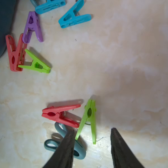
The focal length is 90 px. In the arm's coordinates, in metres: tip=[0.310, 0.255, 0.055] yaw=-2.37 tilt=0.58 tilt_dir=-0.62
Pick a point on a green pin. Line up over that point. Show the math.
Green pin: pixel (89, 116)
Going straight down, the gripper lands at: (97, 121)
Error right in the picture ≈ -0.011 m
Error up in the picture ≈ 0.010 m
Picture right, in the arm's axes = (cos(yaw), sin(yaw)) = (cos(-2.37), sin(-2.37)) = (-0.717, -0.697)
Picture up, in the arm's axes = (-sin(yaw), cos(yaw)) = (0.697, -0.717)
Move = error right × picture right + error up × picture up = -0.011 × (-0.717, -0.697) + 0.010 × (0.697, -0.717) = (0.015, 0.000) m
New position = tip + move = (0.310, 0.255) + (0.015, 0.000) = (0.325, 0.255) m
Distance to move = √(0.015² + 0.000²) = 0.015 m
Lined up before moving (within 0.02 m)? 0.015 < 0.02, so yes
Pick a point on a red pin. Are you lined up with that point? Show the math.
Red pin: pixel (61, 115)
Going straight down, the gripper lands at: (97, 121)
Error right in the picture ≈ -0.054 m
Error up in the picture ≈ 0.009 m
Picture right, in the arm's axes = (cos(yaw), sin(yaw)) = (cos(-2.37), sin(-2.37)) = (-0.717, -0.697)
Picture up, in the arm's axes = (-sin(yaw), cos(yaw)) = (0.697, -0.717)
Move = error right × picture right + error up × picture up = -0.054 × (-0.717, -0.697) + 0.009 × (0.697, -0.717) = (0.045, 0.031) m
New position = tip + move = (0.310, 0.255) + (0.045, 0.031) = (0.355, 0.286) m
Distance to move = √(0.045² + 0.031²) = 0.055 m
Lined up (within 0.02 m)? 0.055 ≥ 0.02, so no
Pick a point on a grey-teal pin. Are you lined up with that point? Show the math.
Grey-teal pin: pixel (50, 144)
Going straight down, the gripper lands at: (97, 121)
Error right in the picture ≈ -0.072 m
Error up in the picture ≈ -0.032 m
Picture right, in the arm's axes = (cos(yaw), sin(yaw)) = (cos(-2.37), sin(-2.37)) = (-0.717, -0.697)
Picture up, in the arm's axes = (-sin(yaw), cos(yaw)) = (0.697, -0.717)
Move = error right × picture right + error up × picture up = -0.072 × (-0.717, -0.697) + (-0.032) × (0.697, -0.717) = (0.029, 0.073) m
New position = tip + move = (0.310, 0.255) + (0.029, 0.073) = (0.339, 0.328) m
Distance to move = √(0.029² + 0.073²) = 0.079 m
Lined up (within 0.02 m)? 0.079 ≥ 0.02, so no
